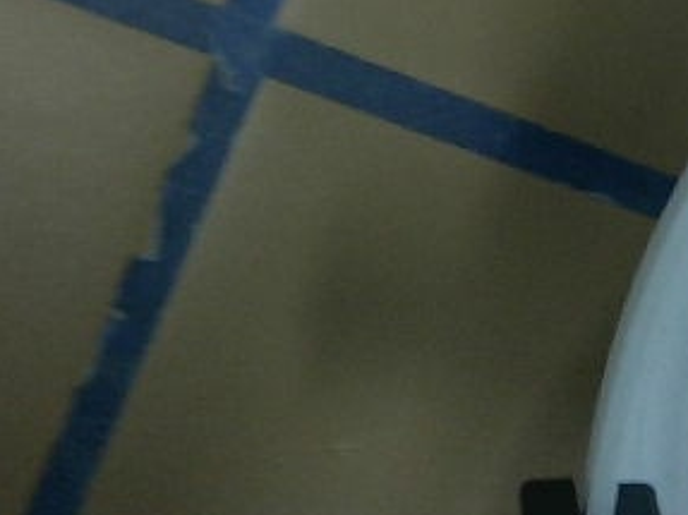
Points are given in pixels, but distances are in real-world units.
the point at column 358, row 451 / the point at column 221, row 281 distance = 2 inches
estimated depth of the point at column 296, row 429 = 9 inches
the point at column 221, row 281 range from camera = 9 inches
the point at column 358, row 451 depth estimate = 9 inches
